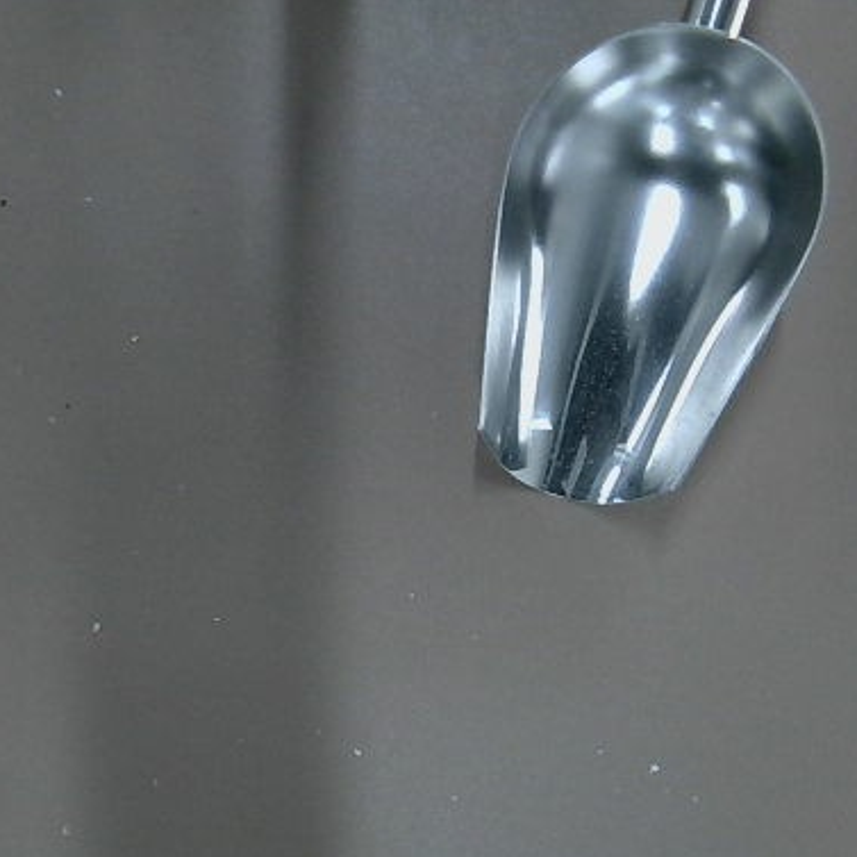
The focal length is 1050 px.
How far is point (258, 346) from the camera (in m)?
0.370
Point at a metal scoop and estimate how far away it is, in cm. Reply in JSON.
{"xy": [664, 173], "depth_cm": 33.2}
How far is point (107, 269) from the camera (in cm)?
37.3
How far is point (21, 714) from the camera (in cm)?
37.6
